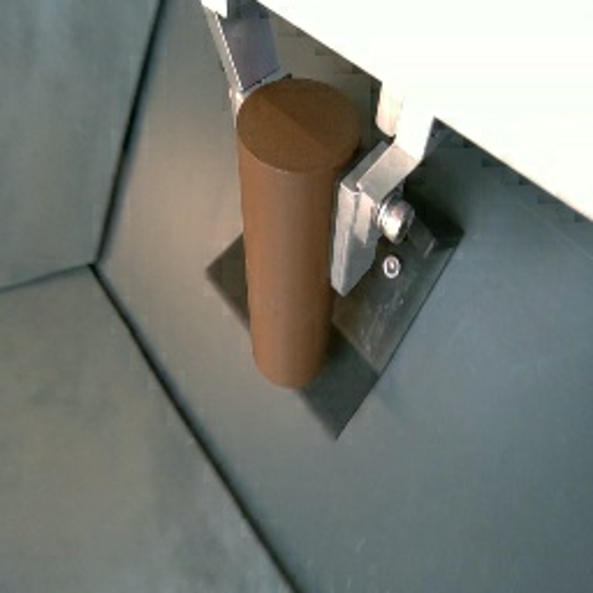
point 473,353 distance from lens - 195mm
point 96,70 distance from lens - 303mm
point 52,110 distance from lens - 313mm
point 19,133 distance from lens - 318mm
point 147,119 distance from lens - 319mm
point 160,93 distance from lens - 306mm
